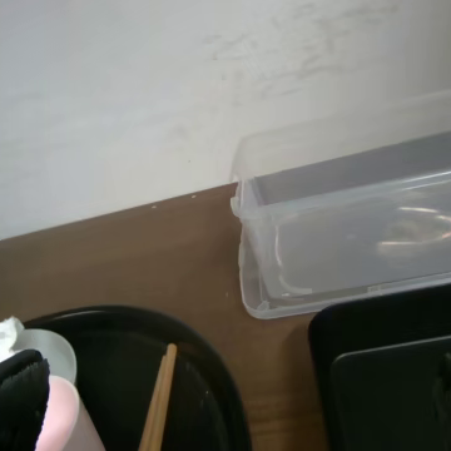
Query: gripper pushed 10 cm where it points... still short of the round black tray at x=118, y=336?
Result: Yes.
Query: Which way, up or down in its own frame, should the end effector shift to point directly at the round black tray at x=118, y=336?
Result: Down.
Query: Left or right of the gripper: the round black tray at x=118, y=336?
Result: Left.
